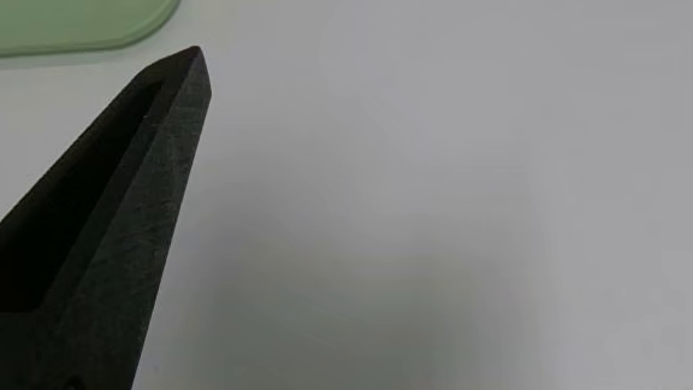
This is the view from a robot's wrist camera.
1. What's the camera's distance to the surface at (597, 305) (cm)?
31.0cm.
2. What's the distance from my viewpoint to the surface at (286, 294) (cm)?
33.0cm.
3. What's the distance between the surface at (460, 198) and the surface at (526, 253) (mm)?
36mm.
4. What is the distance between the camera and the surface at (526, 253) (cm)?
32.0cm.
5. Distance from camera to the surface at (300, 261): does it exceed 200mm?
Yes.
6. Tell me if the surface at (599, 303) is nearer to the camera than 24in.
Yes.
